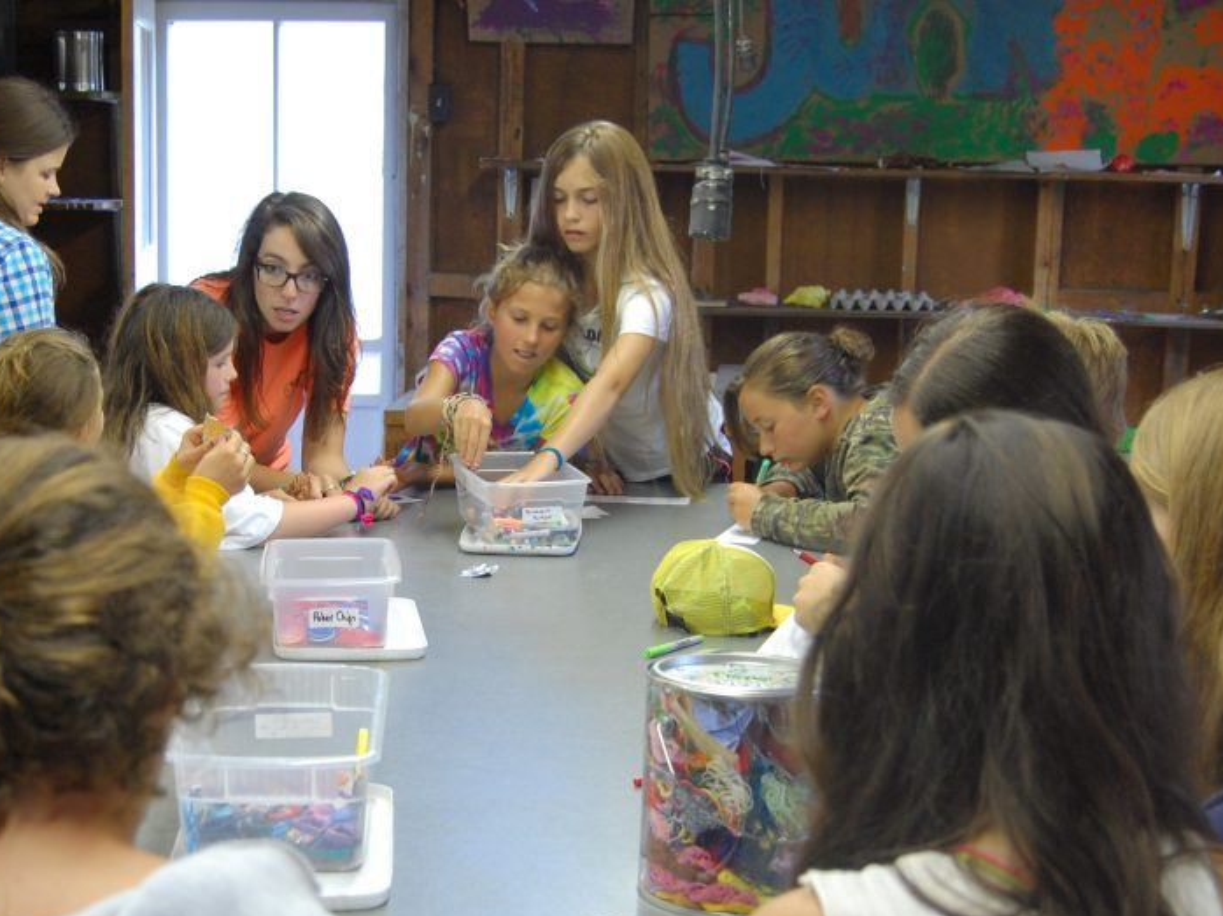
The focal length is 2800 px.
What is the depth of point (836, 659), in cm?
222.3
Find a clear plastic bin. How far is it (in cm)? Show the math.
Position in the image: (284, 760)
Opposite edges: (179, 820), (384, 703)
Size in pixels = sqrt((384 - 179)^2 + (820 - 703)^2) = 236 px
Actual size: about 23.4 cm
Distance from the camera = focal length * actual size / size in pixels = 2800 * 23.4 / 236 = 277.6 cm
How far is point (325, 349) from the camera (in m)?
5.157
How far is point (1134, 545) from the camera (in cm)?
217.6
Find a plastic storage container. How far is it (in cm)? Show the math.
Position in the image: (721, 785)
Opposite edges: (719, 913), (724, 654)
Size in pixels = sqrt((724 - 719)^2 + (913 - 654)^2) = 259 px
Actual size: about 25.1 cm
Distance from the camera = focal length * actual size / size in pixels = 2800 * 25.1 / 259 = 271.4 cm
